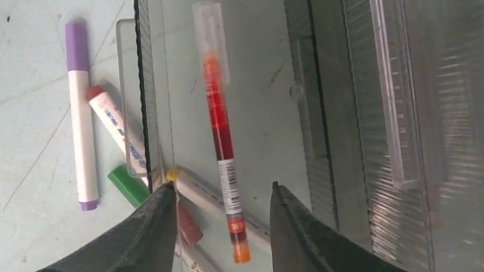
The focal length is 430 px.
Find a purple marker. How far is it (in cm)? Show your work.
Location: (77, 34)
Edges: (75, 21), (88, 210)
Span in pixels = sqrt((88 - 75)^2 + (210 - 21)^2) = 189 px
Physical span ≈ 12.3 cm
Depth = focal length * physical span / span in pixels = 430 * 12.3 / 189 = 28.0 cm
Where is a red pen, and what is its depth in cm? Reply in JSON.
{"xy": [207, 10], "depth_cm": 21.9}
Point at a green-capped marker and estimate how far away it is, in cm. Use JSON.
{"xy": [129, 185], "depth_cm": 28.2}
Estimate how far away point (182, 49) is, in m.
0.29
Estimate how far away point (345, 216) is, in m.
0.24
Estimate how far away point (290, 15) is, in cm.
27.1
